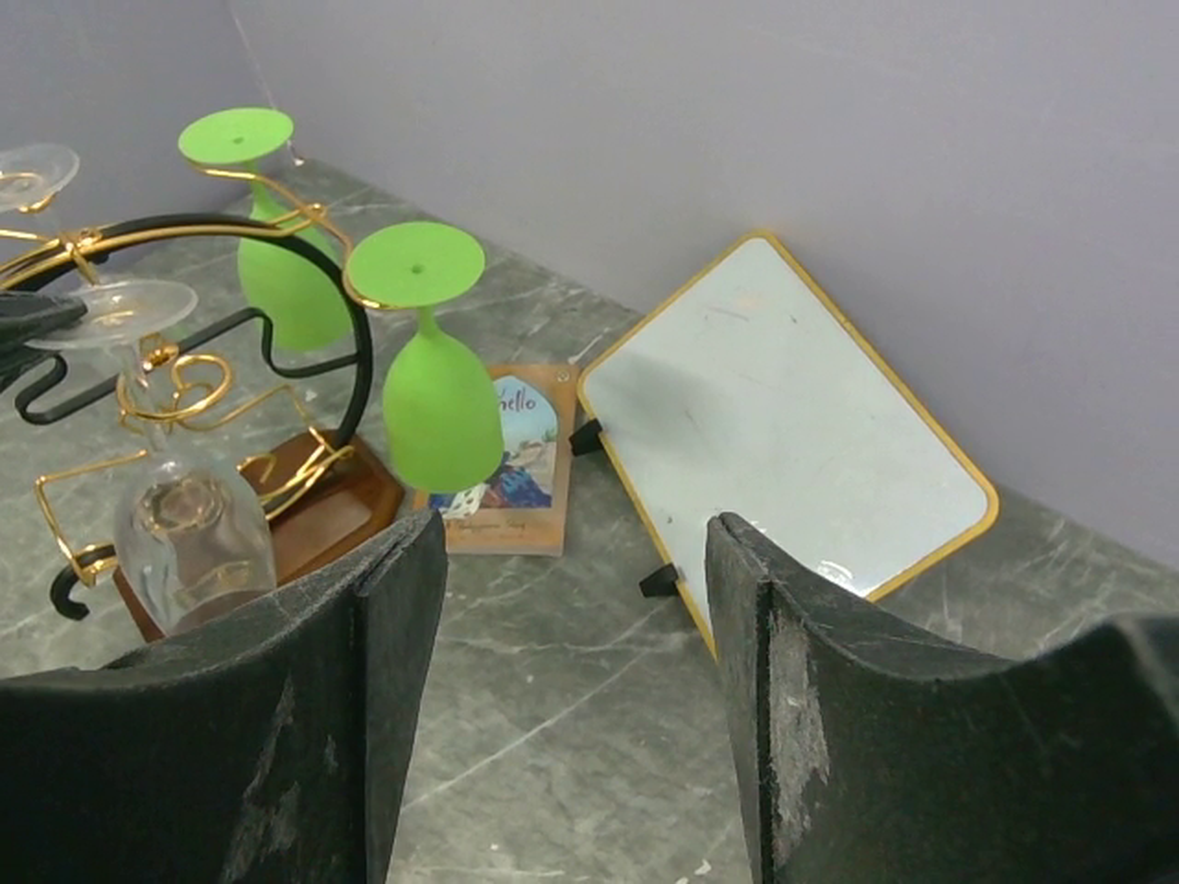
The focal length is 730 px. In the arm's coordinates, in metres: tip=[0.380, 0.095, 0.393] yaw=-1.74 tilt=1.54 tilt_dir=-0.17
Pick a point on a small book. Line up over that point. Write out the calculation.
Small book: at (513, 514)
Spot straight below the gripper: (612, 837)
Gap right in the image ≈ -0.080 m
Gap up in the image ≈ 0.233 m
Image right, in the arm's axes = (cos(yaw), sin(yaw)) = (cos(-1.74), sin(-1.74)) = (-0.168, -0.986)
Image up, in the arm's axes = (-sin(yaw), cos(yaw)) = (0.986, -0.168)
Move = gap right × image right + gap up × image up = -0.080 × (-0.168, -0.986) + 0.233 × (0.986, -0.168) = (0.243, 0.040) m
Goal = tip + move = (0.380, 0.095) + (0.243, 0.040) = (0.623, 0.135) m
Distance to move = √(0.243² + 0.040²) = 0.246 m
Lined up to begin with (within 0.02 m)? 0.246 ≥ 0.02, so no
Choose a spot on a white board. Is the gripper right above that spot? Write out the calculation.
White board: at (747, 404)
Spot straight below the gripper: (612, 837)
Gap right in the image ≈ 0.104 m
Gap up in the image ≈ 0.278 m
Image right, in the arm's axes = (cos(yaw), sin(yaw)) = (cos(-1.74), sin(-1.74)) = (-0.168, -0.986)
Image up, in the arm's axes = (-sin(yaw), cos(yaw)) = (0.986, -0.168)
Move = gap right × image right + gap up × image up = 0.104 × (-0.168, -0.986) + 0.278 × (0.986, -0.168) = (0.257, -0.149) m
Goal = tip + move = (0.380, 0.095) + (0.257, -0.149) = (0.637, -0.054) m
Distance to move = √(0.257² + (-0.149)²) = 0.297 m
Lined up (within 0.02 m)? 0.297 ≥ 0.02, so no
